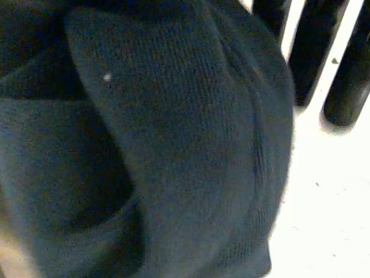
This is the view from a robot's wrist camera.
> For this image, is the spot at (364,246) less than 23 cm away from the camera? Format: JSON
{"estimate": false}
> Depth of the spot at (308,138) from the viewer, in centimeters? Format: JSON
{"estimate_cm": 49.4}
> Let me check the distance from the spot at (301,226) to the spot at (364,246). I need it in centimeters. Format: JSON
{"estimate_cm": 9.6}
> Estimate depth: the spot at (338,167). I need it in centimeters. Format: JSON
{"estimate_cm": 49.1}
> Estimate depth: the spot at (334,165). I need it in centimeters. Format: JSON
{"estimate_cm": 49.2}
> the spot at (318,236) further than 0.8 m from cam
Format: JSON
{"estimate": false}
